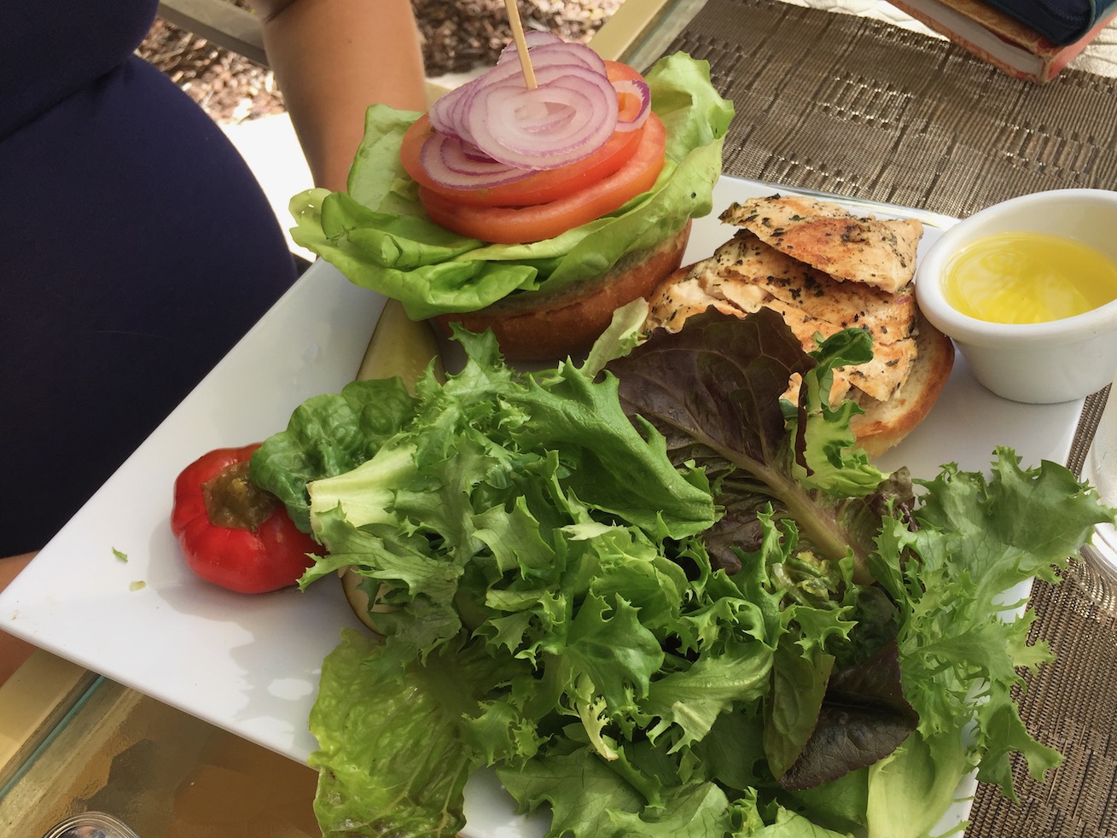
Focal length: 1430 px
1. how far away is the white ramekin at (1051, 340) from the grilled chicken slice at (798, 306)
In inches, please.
About 3.4 inches, straight-line.
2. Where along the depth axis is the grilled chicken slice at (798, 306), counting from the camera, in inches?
About 19.6 inches.
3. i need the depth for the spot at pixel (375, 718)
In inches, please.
The spot at pixel (375, 718) sits about 17.2 inches away.
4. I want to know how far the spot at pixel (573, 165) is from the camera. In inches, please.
The spot at pixel (573, 165) sits about 20.2 inches away.
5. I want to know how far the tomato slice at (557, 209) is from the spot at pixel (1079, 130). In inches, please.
8.9 inches or so.
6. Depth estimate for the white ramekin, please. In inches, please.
18.3 inches, roughly.
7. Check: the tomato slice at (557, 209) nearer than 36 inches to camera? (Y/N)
Y
